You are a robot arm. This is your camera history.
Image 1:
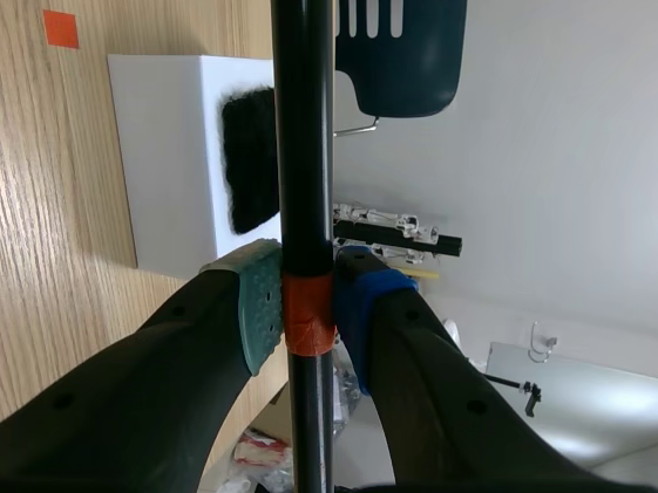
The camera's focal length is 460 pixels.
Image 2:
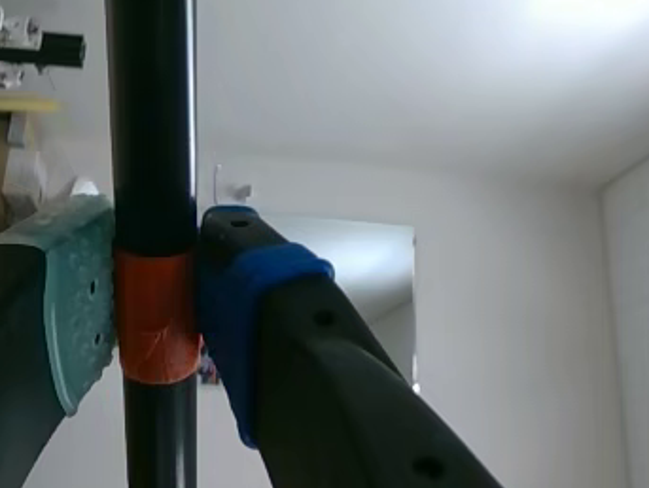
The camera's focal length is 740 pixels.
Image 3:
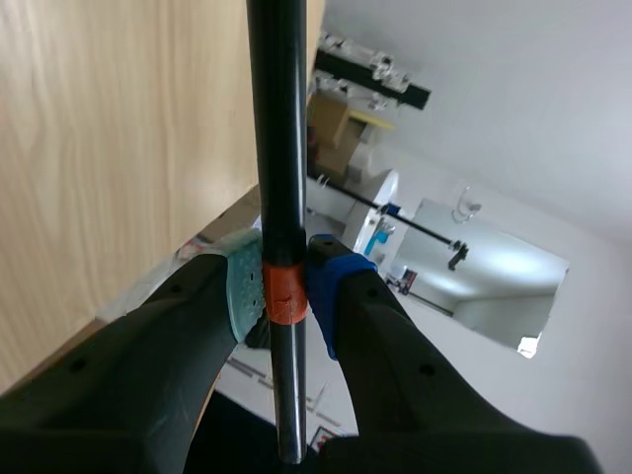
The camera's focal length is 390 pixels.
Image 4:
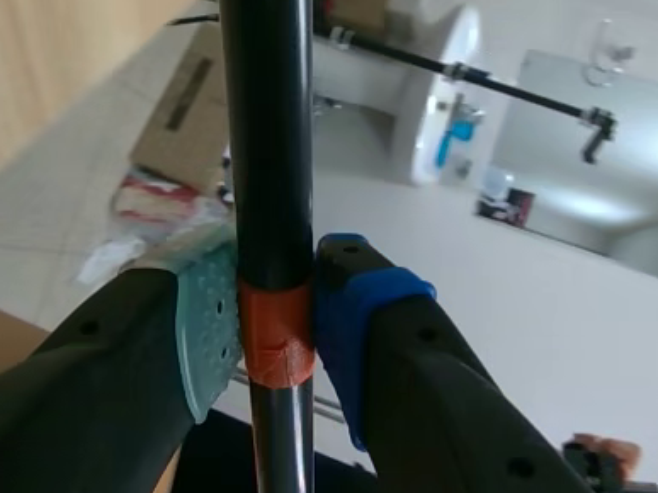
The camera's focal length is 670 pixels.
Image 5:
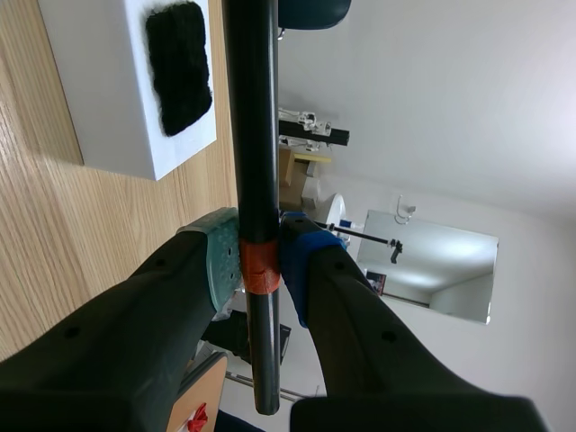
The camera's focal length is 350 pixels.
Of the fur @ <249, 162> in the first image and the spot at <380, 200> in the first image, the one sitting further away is the spot at <380, 200> in the first image.
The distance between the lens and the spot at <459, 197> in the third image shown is 2.35 m.
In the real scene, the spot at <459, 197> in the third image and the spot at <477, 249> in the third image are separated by 0.33 m, point to point.
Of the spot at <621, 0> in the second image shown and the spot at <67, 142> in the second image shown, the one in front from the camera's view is the spot at <621, 0> in the second image shown.
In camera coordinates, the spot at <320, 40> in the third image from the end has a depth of 1.58 m.
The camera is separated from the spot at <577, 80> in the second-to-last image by 2.24 m.
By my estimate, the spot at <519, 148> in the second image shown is 2.52 m from the camera.
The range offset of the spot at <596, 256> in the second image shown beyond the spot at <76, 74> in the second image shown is 0.63 m.
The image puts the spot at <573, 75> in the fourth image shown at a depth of 2.24 m.
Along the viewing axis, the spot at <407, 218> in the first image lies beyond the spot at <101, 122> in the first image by 1.53 m.
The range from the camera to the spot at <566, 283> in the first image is 2.14 m.
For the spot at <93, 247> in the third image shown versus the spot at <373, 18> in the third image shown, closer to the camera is the spot at <93, 247> in the third image shown.
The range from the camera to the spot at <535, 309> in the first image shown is 2.46 m.
